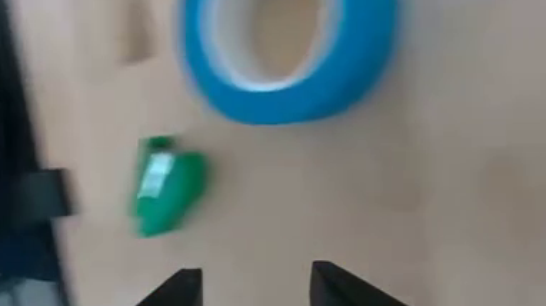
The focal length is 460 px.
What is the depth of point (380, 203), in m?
0.141
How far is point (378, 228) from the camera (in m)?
0.143
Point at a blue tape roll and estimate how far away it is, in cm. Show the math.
Position in the image: (255, 99)
Edge pixels: (182, 32), (393, 32)
Size in the image = 393 - 182 = 211 px
Real size ≈ 6.1 cm
Distance = focal length * real size / size in the image = 460 * 6.1 / 211 = 13.3 cm
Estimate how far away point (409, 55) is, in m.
0.128
